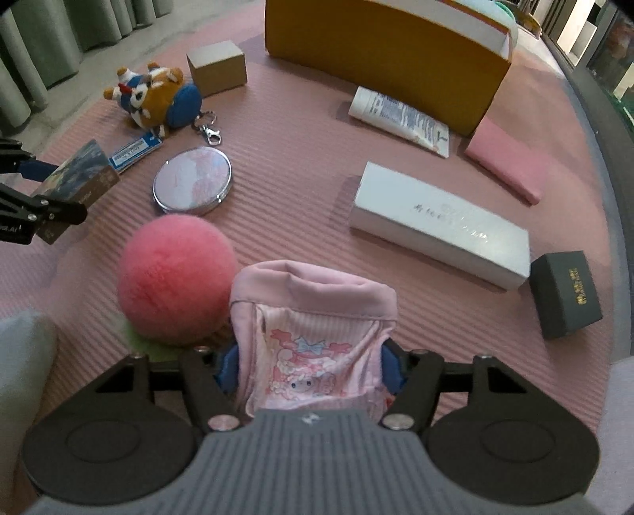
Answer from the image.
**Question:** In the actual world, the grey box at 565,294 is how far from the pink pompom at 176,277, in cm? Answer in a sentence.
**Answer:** Taking depth into account, the grey box at 565,294 and the pink pompom at 176,277 are 27.3 cm apart.

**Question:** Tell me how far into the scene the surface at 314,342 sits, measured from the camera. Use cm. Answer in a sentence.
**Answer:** From where the picture was taken, the surface at 314,342 is about 12.0 cm away.

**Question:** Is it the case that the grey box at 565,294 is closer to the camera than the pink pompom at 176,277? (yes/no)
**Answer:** No.

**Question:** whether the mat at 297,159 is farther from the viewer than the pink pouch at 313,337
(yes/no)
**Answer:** Yes.

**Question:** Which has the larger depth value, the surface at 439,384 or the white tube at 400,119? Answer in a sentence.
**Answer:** Out of the surface at 439,384 and the white tube at 400,119, the one further from the camera is the white tube at 400,119.

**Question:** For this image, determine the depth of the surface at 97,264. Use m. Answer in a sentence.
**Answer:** The distance between the lens and the surface at 97,264 is 0.185 m.

